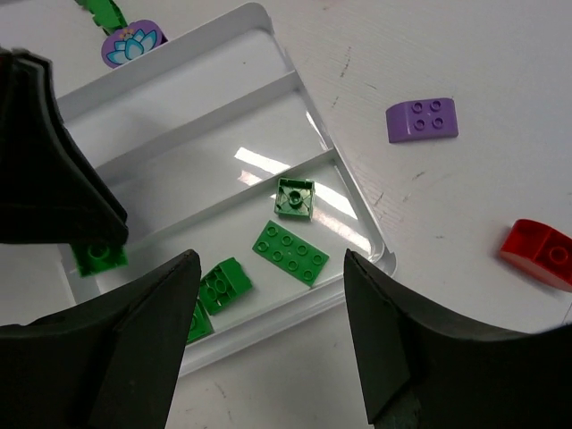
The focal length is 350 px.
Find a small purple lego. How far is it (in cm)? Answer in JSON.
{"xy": [420, 120], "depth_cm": 31.2}
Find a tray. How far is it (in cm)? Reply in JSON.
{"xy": [193, 129], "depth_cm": 34.4}
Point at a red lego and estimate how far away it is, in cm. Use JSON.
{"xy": [534, 248], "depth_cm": 27.4}
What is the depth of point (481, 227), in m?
0.315
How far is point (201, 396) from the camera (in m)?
0.323
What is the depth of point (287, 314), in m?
0.284
